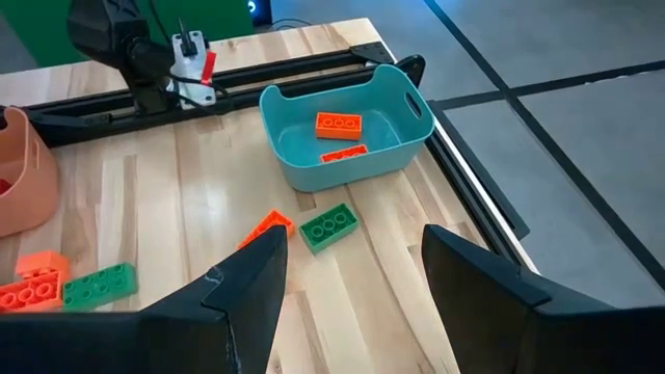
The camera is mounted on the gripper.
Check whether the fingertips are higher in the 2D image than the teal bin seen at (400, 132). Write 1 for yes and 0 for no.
0.

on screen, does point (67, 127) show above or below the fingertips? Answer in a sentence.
Point (67, 127) appears above the fingertips in the 2D image.

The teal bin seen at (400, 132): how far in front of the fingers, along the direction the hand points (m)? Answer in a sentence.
Ignoring sideways offset, the teal bin seen at (400, 132) is ahead of the fingertips along the tool axis by 0.397 metres.

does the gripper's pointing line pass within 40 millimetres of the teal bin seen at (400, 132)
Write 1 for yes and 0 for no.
0

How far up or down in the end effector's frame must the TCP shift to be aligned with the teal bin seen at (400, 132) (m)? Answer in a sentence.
In the tool frame, the vertical correction needed to align with the teal bin seen at (400, 132) is 0.048 metres down.

